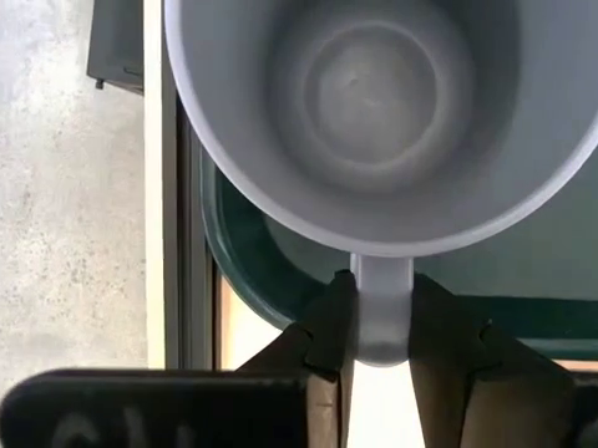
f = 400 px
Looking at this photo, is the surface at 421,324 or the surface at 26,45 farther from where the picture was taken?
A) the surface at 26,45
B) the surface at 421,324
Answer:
A) the surface at 26,45
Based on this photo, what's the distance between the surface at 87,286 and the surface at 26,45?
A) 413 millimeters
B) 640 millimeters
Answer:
B) 640 millimeters
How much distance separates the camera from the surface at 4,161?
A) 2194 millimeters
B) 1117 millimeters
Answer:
B) 1117 millimeters
